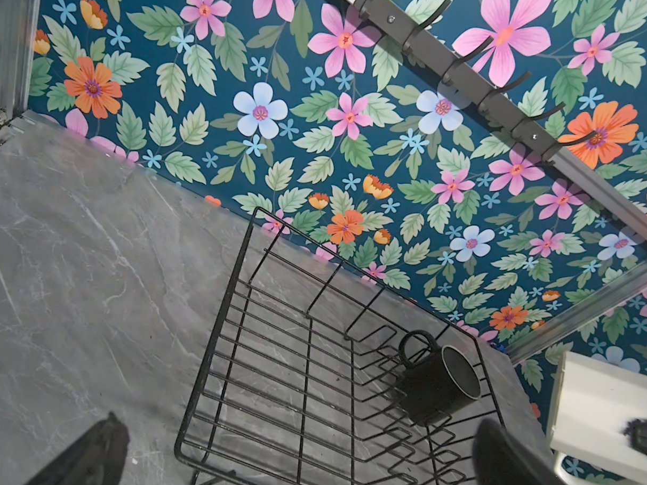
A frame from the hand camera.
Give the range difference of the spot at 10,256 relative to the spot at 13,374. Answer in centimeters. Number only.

6.2

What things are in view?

A wire dish rack with a mug in it, a grey marbled surface, a rail with hooks, floral wallpaper and a white object are in view.

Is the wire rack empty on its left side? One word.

Yes

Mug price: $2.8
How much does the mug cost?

The mug costs $2.8.

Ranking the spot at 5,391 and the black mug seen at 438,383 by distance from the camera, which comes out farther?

black mug seen at 438,383

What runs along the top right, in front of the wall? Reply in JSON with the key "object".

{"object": "rail with hooks"}

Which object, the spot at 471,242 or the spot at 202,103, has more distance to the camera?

spot at 471,242

